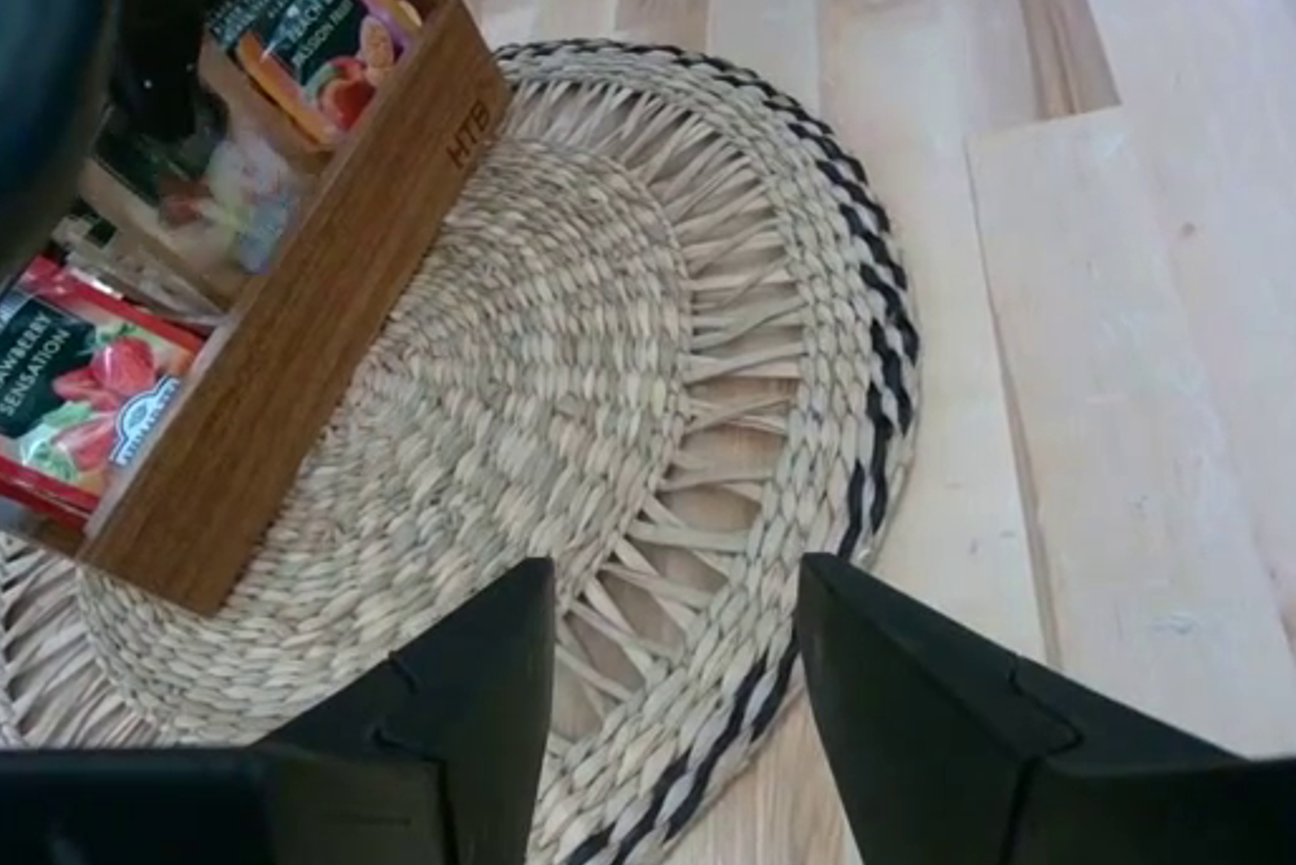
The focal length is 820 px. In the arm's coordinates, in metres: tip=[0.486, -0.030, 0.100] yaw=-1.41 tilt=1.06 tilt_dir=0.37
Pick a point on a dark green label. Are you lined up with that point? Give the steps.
Dark green label: pixel (34, 341)
Where the gripper would land if lowered straight down: (803, 790)
Error right in the image ≈ -0.202 m
Error up in the image ≈ 0.129 m
Image right, in the arm's axes = (cos(yaw), sin(yaw)) = (cos(-1.41), sin(-1.41)) = (0.160, -0.987)
Image up, in the arm's axes = (-sin(yaw), cos(yaw)) = (0.987, 0.160)
Move = error right * image right + error up * image up = -0.202 * (0.160, -0.987) + 0.129 * (0.987, 0.160) = (0.095, 0.220) m
Goal = tip + move = (0.486, -0.030) + (0.095, 0.220) = (0.581, 0.190) m
Length of the move = sqrt(0.095^2 + 0.220^2) = 0.240 m
Lined up (within 0.02 m)? 0.240 >= 0.02, so no
